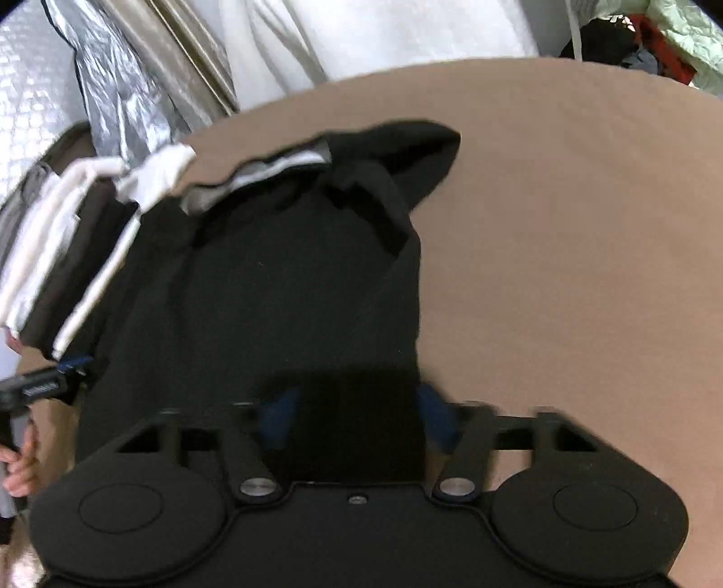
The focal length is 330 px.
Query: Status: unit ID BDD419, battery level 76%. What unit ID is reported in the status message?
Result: BDD419
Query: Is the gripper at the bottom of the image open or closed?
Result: The gripper is open.
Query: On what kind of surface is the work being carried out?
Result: A plain brown tabletop.
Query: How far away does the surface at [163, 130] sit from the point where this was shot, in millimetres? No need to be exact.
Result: 1061 mm
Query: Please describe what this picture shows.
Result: A dark garment lies spread on a brown surface in front of a black gripper, with a row of folded fabrics and part of a hand holding a device at the left, and silvery and white sheeting in the background.
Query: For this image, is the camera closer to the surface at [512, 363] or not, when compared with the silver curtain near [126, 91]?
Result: Yes
